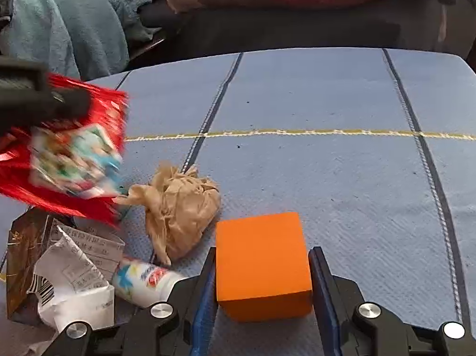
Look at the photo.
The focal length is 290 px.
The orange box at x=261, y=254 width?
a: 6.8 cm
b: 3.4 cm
b
